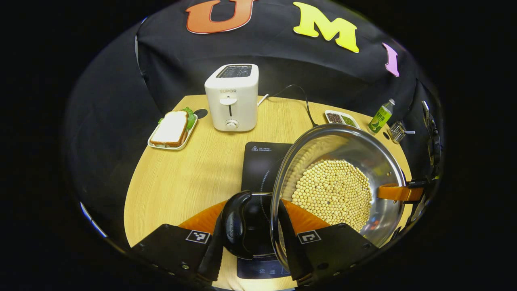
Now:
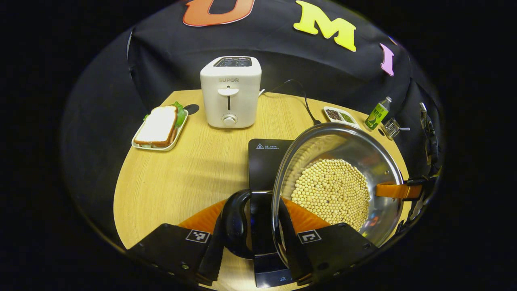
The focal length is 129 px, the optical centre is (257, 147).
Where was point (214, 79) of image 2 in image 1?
[216, 90]
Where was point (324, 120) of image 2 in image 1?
[325, 123]
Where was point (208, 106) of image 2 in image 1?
[213, 112]
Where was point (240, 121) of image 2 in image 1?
[242, 126]
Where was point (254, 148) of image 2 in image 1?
[249, 150]
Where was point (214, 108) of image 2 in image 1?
[218, 115]
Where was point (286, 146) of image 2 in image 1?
[279, 148]
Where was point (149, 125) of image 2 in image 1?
[163, 127]
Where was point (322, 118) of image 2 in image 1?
[323, 121]
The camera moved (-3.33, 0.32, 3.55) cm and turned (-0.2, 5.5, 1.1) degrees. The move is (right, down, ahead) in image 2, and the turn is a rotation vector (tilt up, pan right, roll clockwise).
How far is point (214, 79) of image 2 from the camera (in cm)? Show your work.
Match in image 1: (216, 90)
Lens distortion: too large to triangulate
Depth ≈ 18.7 cm
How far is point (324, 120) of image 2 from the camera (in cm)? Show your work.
Match in image 1: (325, 123)
Lens distortion: too large to triangulate
Depth ≈ 38.1 cm
